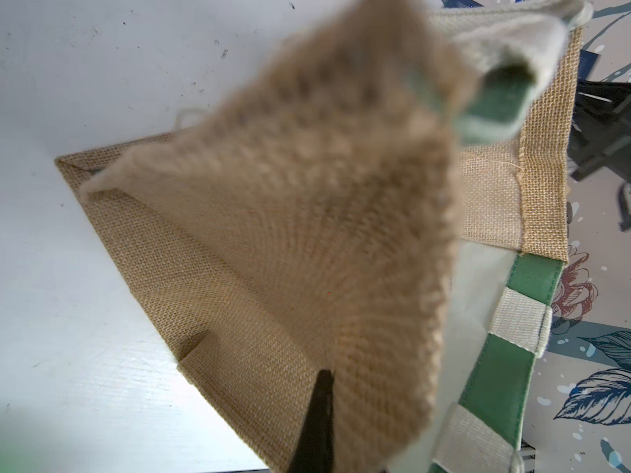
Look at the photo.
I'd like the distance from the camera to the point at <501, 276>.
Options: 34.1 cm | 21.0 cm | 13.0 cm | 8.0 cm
21.0 cm
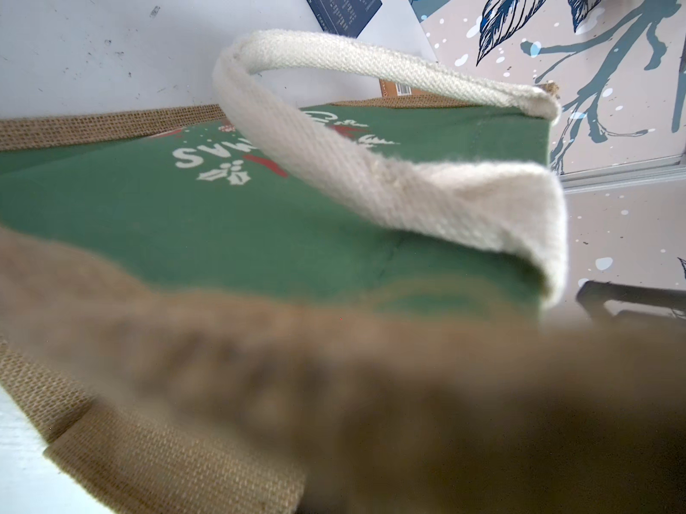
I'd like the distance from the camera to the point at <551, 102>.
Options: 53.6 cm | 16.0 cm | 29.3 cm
16.0 cm
